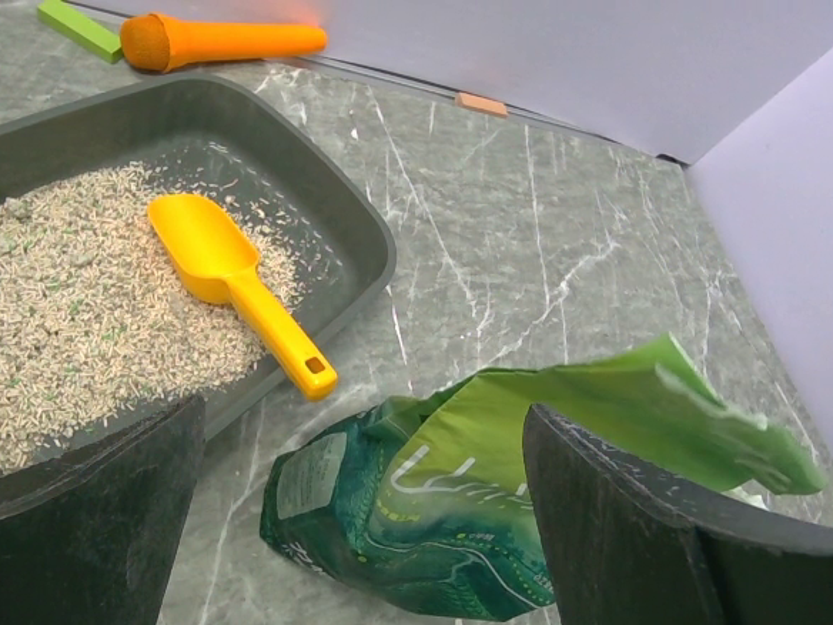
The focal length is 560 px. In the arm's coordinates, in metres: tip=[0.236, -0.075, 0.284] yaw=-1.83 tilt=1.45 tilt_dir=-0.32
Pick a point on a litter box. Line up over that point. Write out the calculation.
Litter box: pixel (201, 129)
Spot straight below the gripper: (205, 572)
Offset right in the picture ≈ -0.073 m
Offset up in the picture ≈ 0.372 m
Picture right, in the arm's axes = (cos(yaw), sin(yaw)) = (cos(-1.83), sin(-1.83)) = (-0.256, -0.967)
Picture up, in the arm's axes = (-sin(yaw), cos(yaw)) = (0.967, -0.256)
Move = offset right × picture right + offset up × picture up = -0.073 × (-0.256, -0.967) + 0.372 × (0.967, -0.256) = (0.378, -0.025) m
Target = tip + move = (0.236, -0.075) + (0.378, -0.025) = (0.614, -0.100) m
Distance to move = √(0.378² + (-0.025)²) = 0.379 m
Already lined up (within 0.02 m)? 0.379 ≥ 0.02, so no
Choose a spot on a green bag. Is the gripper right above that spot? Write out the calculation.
Green bag: pixel (404, 505)
Spot straight below the gripper: (205, 572)
Offset right in the picture ≈ 0.066 m
Offset up in the picture ≈ 0.012 m
Picture right, in the arm's axes = (cos(yaw), sin(yaw)) = (cos(-1.83), sin(-1.83)) = (-0.256, -0.967)
Picture up, in the arm's axes = (-sin(yaw), cos(yaw)) = (0.967, -0.256)
Move = offset right × picture right + offset up × picture up = 0.066 × (-0.256, -0.967) + 0.012 × (0.967, -0.256) = (-0.005, -0.067) m
Target = tip + move = (0.236, -0.075) + (-0.005, -0.067) = (0.231, -0.142) m
Distance to move = √((-0.005)² + (-0.067)²) = 0.067 m
Lined up (within 0.02 m)? 0.067 ≥ 0.02, so no
